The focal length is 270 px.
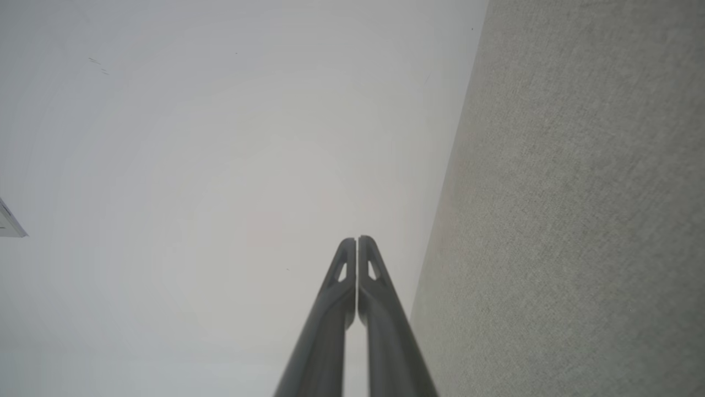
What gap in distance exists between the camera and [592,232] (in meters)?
0.146

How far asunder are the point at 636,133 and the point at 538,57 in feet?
0.341

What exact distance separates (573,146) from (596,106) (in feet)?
0.084

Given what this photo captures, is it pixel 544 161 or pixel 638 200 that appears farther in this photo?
pixel 544 161

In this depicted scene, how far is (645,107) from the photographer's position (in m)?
0.119

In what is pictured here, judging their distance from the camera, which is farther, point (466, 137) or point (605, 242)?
point (466, 137)

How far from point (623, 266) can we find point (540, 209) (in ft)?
0.210

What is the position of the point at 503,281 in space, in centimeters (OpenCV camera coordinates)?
(12.9, 7.2, 22.8)

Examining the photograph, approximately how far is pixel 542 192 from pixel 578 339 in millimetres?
93

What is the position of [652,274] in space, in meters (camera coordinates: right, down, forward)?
(0.136, 0.035, 0.115)

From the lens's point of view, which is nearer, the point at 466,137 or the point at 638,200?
the point at 638,200

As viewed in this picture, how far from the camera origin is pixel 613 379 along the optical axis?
13.2 centimetres

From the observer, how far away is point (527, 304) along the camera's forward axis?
0.196m

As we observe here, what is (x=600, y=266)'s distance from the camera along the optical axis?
14.1cm

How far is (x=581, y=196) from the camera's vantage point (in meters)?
0.154

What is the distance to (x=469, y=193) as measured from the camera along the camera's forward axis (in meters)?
0.304

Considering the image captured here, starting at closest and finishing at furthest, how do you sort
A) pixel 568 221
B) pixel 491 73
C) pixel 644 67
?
pixel 644 67 < pixel 568 221 < pixel 491 73

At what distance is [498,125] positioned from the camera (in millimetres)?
251

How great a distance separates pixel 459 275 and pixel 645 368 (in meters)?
0.204

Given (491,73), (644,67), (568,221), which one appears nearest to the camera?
(644,67)

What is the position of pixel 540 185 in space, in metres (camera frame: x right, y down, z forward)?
(0.132, -0.008, 0.188)

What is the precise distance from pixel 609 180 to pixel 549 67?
94 mm

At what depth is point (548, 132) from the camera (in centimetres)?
18.2
